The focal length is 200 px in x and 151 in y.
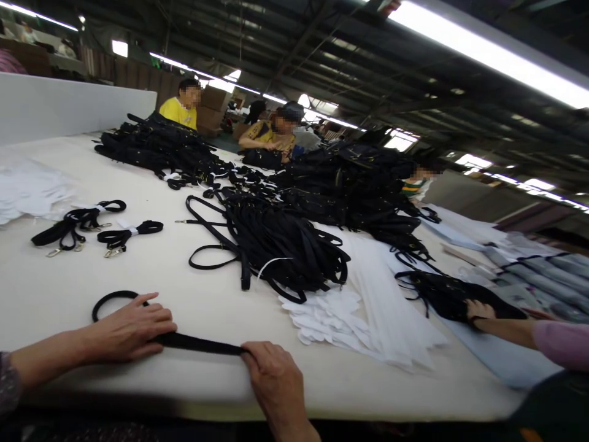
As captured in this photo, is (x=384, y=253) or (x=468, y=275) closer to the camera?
(x=384, y=253)

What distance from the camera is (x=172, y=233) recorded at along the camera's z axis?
1.714ft

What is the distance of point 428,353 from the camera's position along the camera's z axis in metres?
0.62

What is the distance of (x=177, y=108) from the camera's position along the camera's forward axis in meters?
1.37

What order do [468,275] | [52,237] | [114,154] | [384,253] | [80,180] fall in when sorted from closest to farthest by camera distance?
[52,237] → [80,180] → [114,154] → [384,253] → [468,275]

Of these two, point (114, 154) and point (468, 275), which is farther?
point (468, 275)

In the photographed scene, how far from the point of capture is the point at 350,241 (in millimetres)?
1003

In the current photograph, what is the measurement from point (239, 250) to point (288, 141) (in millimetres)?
1521

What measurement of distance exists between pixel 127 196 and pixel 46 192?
21.3 centimetres

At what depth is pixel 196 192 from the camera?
794 mm

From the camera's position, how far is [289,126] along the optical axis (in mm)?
1570

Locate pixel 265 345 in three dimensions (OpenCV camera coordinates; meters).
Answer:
(-0.052, 0.292, 0.351)

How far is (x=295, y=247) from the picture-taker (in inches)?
23.73

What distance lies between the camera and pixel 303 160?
46.03 inches

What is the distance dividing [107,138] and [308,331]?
1184mm

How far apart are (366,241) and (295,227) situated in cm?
54.8

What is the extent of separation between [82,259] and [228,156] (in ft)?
4.29

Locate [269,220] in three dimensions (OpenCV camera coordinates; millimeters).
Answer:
(-87, -3, 684)

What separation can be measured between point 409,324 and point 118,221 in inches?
35.57

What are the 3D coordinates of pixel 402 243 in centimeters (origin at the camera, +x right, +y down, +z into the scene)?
(50.7, 14.9, 123.4)

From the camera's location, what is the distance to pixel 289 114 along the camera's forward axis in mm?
1419

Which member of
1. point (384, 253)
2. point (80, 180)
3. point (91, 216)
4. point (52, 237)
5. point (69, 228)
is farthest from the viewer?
point (384, 253)

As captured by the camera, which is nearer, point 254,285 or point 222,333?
point 222,333
